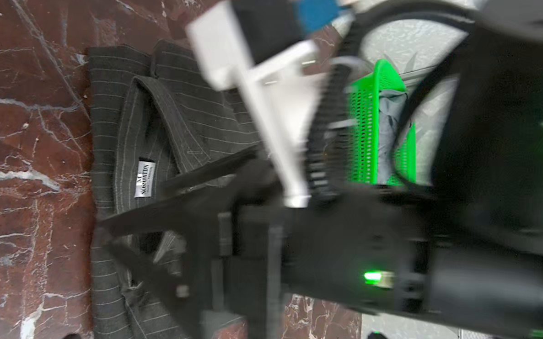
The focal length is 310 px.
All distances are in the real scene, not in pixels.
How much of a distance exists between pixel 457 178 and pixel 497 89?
0.086ft

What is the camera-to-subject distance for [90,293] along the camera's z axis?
10.36 inches

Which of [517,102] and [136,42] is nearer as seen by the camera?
[517,102]

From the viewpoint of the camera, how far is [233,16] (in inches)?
4.61

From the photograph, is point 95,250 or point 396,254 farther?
point 95,250

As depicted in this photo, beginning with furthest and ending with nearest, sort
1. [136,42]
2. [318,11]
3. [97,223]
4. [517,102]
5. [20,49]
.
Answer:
[136,42] > [97,223] > [20,49] > [318,11] > [517,102]

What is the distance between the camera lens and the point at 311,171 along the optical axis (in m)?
0.12

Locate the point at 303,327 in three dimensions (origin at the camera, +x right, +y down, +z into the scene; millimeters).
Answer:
(51, 264, 557)

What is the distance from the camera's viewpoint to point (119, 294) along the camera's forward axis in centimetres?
26.4

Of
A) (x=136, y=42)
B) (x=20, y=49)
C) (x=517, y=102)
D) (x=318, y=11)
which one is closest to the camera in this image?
(x=517, y=102)

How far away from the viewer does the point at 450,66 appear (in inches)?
3.62

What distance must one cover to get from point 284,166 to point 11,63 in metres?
0.25

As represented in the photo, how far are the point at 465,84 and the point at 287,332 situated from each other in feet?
1.68

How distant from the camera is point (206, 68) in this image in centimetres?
12.5

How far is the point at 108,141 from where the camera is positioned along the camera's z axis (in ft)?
0.85

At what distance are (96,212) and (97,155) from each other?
55mm

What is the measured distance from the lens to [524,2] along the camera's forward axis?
0.10 meters

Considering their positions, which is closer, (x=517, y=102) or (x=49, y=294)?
(x=517, y=102)

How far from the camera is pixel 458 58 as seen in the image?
0.09 meters

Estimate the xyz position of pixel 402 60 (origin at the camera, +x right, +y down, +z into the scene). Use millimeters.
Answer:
(334, -268, 883)

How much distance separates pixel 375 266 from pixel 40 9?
315 millimetres

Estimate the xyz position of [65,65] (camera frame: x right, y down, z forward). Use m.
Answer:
(-0.189, -0.089, 0.258)

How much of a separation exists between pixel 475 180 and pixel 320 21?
6.9 centimetres
